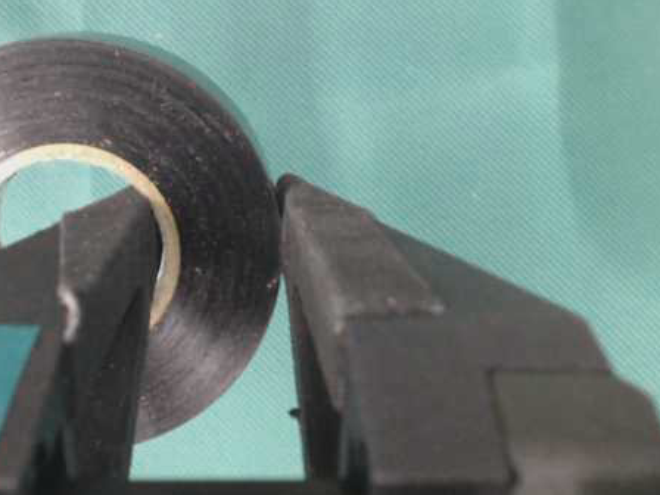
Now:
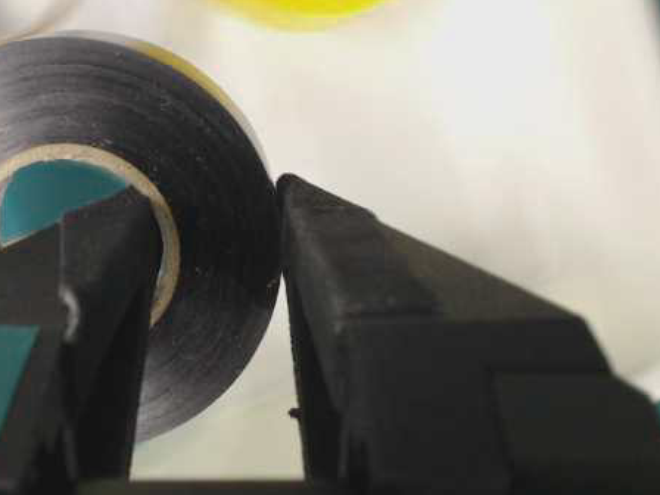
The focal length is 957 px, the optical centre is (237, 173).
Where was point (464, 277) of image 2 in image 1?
on the gripper
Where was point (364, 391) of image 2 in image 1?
on the gripper
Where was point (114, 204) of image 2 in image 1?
moved
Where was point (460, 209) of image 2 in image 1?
out of view
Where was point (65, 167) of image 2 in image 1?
moved
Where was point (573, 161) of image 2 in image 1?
out of view
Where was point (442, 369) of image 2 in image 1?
on the gripper
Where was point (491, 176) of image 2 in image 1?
out of view
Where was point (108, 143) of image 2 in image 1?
moved
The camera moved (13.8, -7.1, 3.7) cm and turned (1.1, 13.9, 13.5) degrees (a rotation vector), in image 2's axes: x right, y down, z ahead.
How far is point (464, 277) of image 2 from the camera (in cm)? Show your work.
In image 1: it moves with the camera, so can't triangulate
Estimated depth ≈ 10.3 cm
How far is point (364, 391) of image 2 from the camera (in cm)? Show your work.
In image 1: it moves with the camera, so can't triangulate
Estimated depth ≈ 8.3 cm
